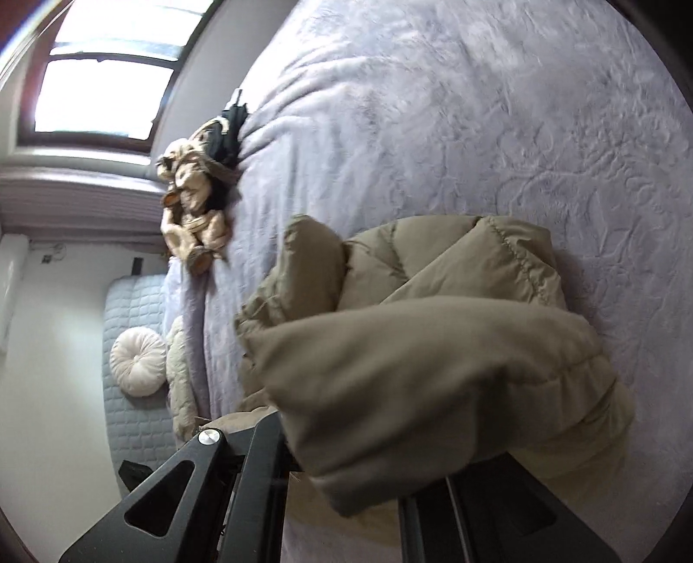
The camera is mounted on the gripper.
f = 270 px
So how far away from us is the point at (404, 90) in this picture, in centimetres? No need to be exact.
24 centimeters

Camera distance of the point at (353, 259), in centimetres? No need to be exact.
25 centimeters

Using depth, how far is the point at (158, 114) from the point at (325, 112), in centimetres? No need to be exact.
171 centimeters

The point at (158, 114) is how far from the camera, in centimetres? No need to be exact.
116 centimeters

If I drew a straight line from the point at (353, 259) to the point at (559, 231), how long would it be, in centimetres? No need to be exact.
18 centimeters

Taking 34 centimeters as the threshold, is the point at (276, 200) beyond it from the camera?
yes

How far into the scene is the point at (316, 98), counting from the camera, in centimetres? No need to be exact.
38 centimeters

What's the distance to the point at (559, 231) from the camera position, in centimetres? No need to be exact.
14 centimeters

